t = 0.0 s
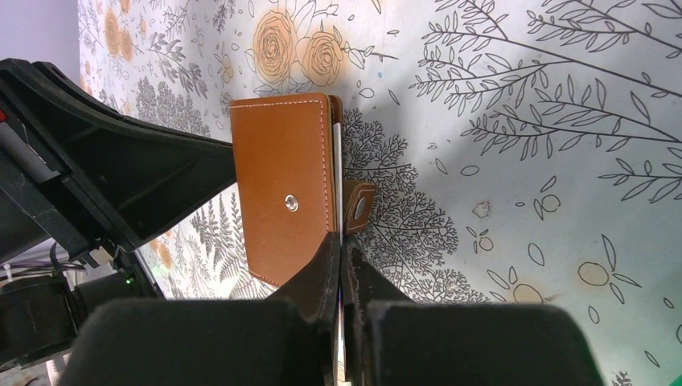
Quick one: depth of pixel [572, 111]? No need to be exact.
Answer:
11cm
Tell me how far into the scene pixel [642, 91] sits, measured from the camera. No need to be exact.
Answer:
10cm
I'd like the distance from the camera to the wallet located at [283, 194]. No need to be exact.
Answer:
17cm
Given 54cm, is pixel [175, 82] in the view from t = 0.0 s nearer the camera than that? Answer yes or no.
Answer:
yes
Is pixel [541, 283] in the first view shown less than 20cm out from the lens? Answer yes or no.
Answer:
yes
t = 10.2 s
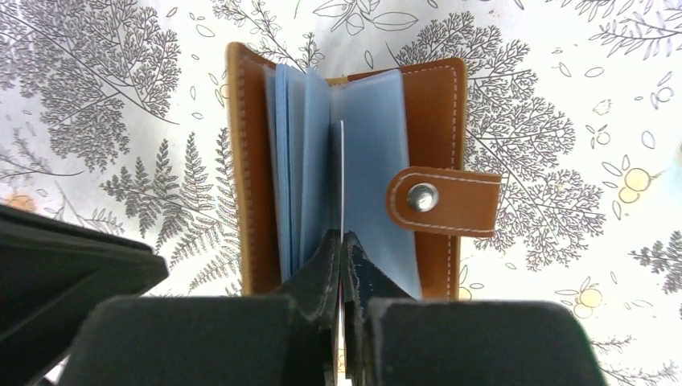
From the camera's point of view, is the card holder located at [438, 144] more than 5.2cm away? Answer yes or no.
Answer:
yes
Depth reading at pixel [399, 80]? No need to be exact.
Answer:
13cm
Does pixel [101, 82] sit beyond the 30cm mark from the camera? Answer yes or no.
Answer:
no
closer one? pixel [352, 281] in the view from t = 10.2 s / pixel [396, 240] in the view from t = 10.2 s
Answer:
pixel [352, 281] in the view from t = 10.2 s
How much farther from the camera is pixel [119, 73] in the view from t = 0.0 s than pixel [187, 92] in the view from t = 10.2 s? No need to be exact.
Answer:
19cm
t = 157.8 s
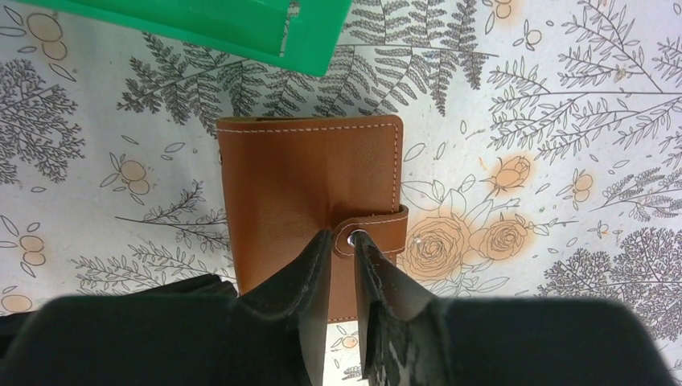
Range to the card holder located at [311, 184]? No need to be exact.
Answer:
15cm
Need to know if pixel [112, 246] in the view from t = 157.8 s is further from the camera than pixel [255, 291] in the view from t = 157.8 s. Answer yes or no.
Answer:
yes
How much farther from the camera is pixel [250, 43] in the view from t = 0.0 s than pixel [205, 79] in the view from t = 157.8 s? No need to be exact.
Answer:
7cm
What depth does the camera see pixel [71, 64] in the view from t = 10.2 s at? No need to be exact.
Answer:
20cm
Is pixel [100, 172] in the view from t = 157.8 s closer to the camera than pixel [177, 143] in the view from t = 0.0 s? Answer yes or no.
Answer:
yes
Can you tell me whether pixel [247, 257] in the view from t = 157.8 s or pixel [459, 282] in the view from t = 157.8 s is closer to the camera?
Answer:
pixel [247, 257] in the view from t = 157.8 s
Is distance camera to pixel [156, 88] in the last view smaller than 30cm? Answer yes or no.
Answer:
yes
